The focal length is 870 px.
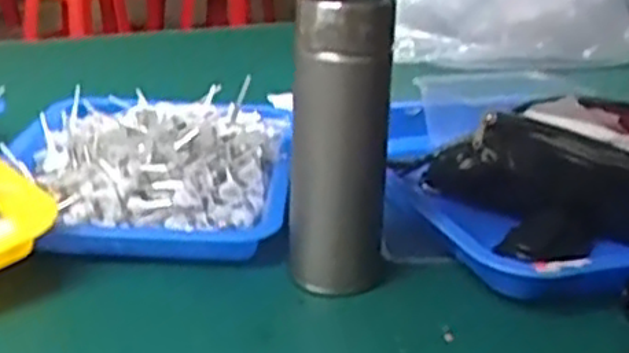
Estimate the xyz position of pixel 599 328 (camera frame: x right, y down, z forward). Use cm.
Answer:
(19.1, 10.2, 59.8)

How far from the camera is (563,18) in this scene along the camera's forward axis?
1119 mm

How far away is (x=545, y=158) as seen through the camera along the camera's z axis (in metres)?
0.666

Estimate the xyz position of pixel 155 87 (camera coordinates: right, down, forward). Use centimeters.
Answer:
(-16.6, -9.3, 90.6)

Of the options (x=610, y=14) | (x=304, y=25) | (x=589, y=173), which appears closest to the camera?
(x=304, y=25)

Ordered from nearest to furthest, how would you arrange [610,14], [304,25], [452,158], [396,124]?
[304,25] → [452,158] → [396,124] → [610,14]

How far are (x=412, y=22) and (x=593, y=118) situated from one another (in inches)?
20.45

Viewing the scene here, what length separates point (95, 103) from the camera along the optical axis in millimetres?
905

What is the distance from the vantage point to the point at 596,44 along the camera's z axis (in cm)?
111.4

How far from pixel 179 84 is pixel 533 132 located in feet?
1.270

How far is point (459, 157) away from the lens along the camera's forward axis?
72.1 cm

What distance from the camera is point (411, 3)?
117.7cm

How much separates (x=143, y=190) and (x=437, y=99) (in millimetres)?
310

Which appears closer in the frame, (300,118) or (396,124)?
(300,118)

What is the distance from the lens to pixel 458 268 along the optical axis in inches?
26.23

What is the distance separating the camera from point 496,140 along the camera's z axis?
688 mm

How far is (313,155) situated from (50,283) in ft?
0.703

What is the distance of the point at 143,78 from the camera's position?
90.9 cm

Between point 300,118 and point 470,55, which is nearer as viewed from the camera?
point 300,118

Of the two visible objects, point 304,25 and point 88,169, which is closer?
point 304,25

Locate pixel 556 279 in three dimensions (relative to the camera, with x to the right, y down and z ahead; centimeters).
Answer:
(15.7, 6.7, 57.6)

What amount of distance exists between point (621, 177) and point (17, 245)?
0.432 meters

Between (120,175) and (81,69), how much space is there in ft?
0.868
